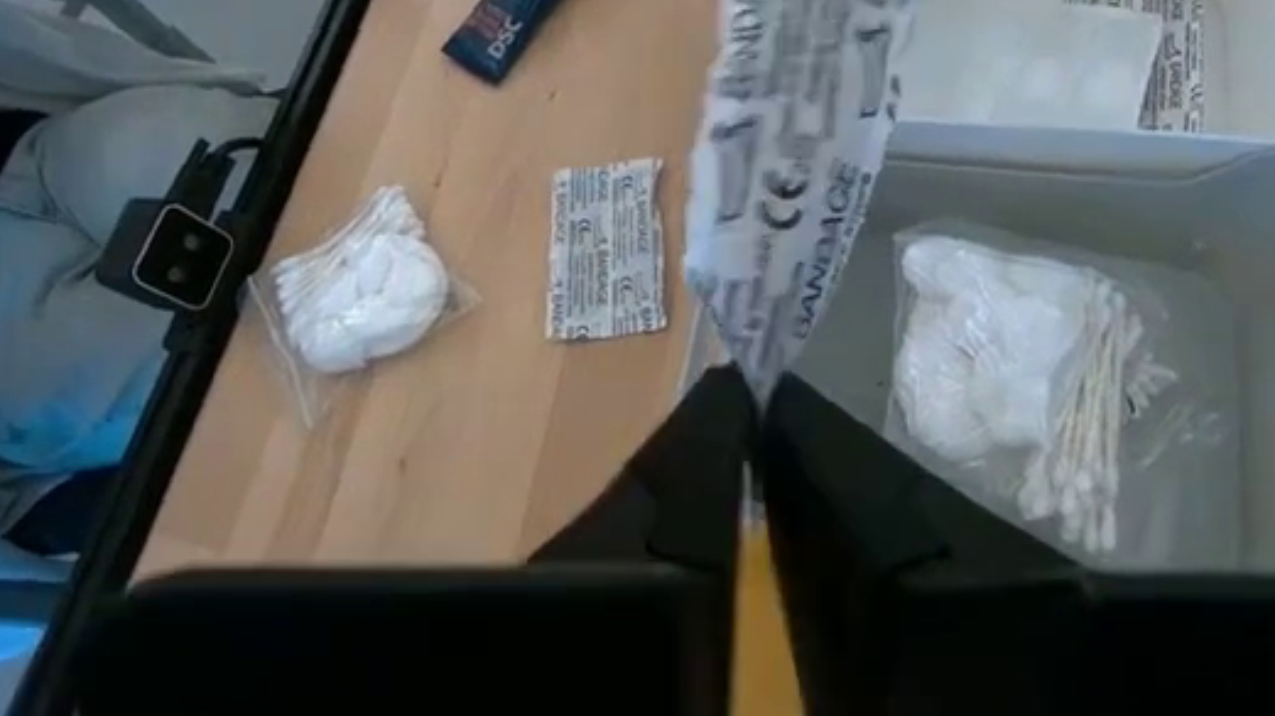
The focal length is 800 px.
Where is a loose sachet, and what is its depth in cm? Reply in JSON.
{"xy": [606, 251], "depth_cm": 37.7}
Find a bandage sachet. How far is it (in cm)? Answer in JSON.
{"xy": [788, 128], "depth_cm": 9.9}
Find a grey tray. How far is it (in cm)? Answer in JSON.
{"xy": [1273, 226], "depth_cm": 25.6}
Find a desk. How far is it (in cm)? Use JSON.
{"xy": [513, 425], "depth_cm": 35.3}
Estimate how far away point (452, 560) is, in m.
0.33
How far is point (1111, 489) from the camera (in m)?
0.25
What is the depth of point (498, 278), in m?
0.38
